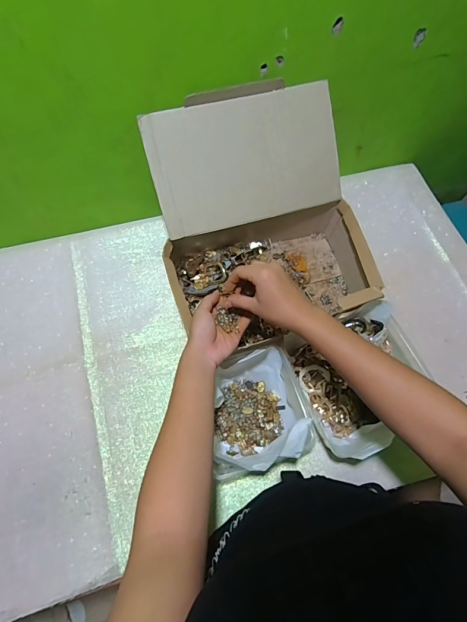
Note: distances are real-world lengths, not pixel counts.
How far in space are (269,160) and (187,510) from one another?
0.521m

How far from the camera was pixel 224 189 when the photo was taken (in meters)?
0.580

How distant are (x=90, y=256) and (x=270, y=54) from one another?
47.0cm

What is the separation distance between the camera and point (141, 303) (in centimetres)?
64.2

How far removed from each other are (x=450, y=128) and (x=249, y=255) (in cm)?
56.4

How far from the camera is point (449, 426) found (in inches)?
12.75

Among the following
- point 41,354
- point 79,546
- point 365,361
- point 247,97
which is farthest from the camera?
point 41,354

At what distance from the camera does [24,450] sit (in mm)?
537

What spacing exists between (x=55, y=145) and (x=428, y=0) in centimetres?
60.7

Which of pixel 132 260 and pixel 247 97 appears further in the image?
pixel 132 260

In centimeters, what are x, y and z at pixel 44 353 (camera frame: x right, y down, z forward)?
(-33.4, 7.5, 60.5)

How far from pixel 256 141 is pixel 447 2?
34.4 centimetres

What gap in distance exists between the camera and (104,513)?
19.65 inches

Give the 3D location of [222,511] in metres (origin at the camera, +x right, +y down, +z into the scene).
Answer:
(-0.016, 0.297, 0.504)

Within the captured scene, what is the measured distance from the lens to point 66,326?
0.621 metres

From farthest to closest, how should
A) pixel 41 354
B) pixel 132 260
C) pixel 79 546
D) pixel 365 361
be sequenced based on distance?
pixel 132 260, pixel 41 354, pixel 79 546, pixel 365 361

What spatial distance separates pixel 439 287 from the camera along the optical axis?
0.660 metres

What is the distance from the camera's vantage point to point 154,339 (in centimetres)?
61.2

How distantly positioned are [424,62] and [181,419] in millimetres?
693

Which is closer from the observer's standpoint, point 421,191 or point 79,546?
point 79,546

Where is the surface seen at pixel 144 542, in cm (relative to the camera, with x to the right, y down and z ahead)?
(-7.8, 20.1, 29.7)

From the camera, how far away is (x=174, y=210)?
22.15 inches

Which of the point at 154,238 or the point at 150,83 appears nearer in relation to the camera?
the point at 150,83
